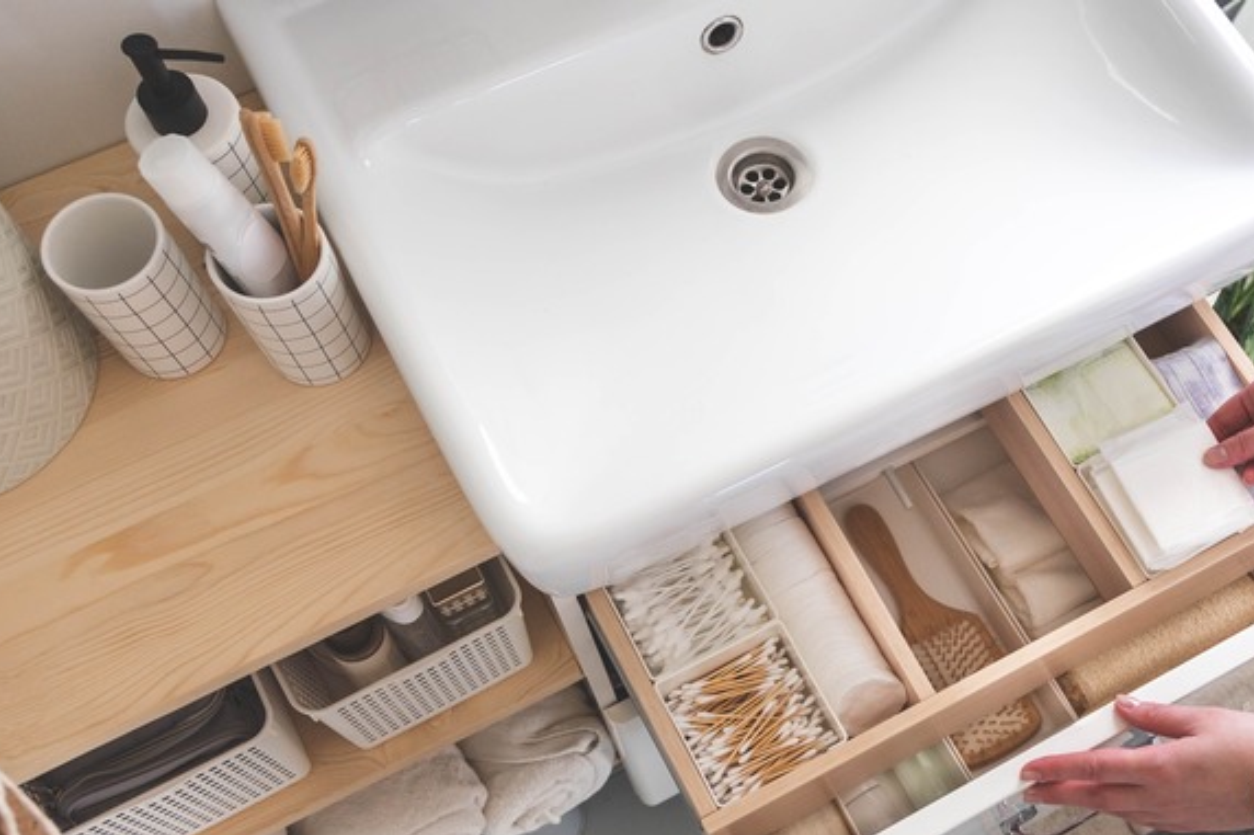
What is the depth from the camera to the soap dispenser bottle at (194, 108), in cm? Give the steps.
Opposite edges: (124, 38), (266, 200)
True size parallel to the image plane ≈ 12.3 cm
Apparent size = √((266 - 124)² + (200 - 38)²) = 215 px
Focal length ≈ 1290 px
Distance = focal length · true size / apparent size = 1290 · 12.3 / 215 = 73.8 cm
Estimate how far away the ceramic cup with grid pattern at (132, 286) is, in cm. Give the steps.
Opposite edges: (65, 205), (211, 363)
True size parallel to the image plane ≈ 12.7 cm
Apparent size = √((211 - 65)² + (363 - 205)²) = 215 px
Distance = focal length · true size / apparent size = 1290 · 12.7 / 215 = 76.2 cm
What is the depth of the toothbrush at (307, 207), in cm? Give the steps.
Opposite edges: (301, 139), (305, 277)
True size parallel to the image plane ≈ 7.7 cm
Apparent size = √((305 - 301)² + (277 - 139)²) = 138 px
Distance = focal length · true size / apparent size = 1290 · 7.7 / 138 = 72.0 cm
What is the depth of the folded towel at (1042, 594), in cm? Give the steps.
Opposite edges: (1013, 612), (1084, 569)
True size parallel to the image plane ≈ 6.2 cm
Apparent size = √((1084 - 1013)² + (612 - 569)²) = 83 px
Distance = focal length · true size / apparent size = 1290 · 6.2 / 83 = 96.4 cm
